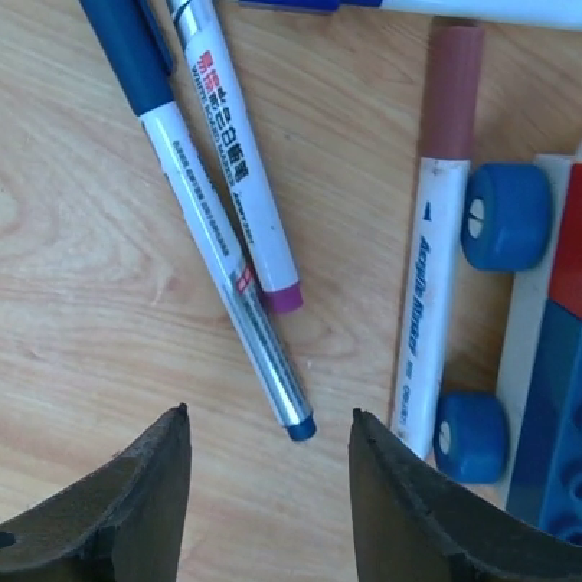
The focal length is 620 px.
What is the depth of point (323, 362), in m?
0.19
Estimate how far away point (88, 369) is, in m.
0.18
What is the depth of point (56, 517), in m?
0.08
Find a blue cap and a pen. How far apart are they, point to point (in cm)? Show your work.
Blue cap: at (118, 32), depth ≈ 14.1 cm
Pen: at (149, 101), depth ≈ 14.7 cm
Difference across the image ≈ 1.4 cm
Depth difference = 14.7 - 14.1 = 0.6 cm
Straight-line distance = √(difference across the image² + depth difference²) = √(1.4² + 0.6²) = 1.5 cm
